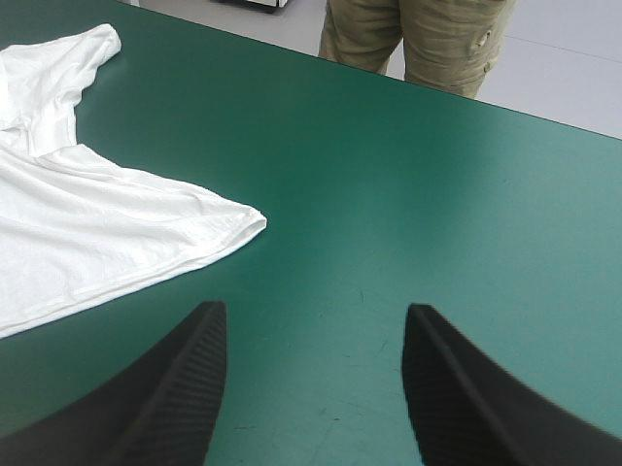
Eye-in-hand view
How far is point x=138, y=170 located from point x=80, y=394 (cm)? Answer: 26.7 cm
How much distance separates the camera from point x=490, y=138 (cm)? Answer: 63.0 cm
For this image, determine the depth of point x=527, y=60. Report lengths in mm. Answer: 2000 mm
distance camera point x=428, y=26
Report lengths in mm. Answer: 846 mm
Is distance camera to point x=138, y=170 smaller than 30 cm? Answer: no
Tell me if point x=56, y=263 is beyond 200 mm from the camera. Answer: yes
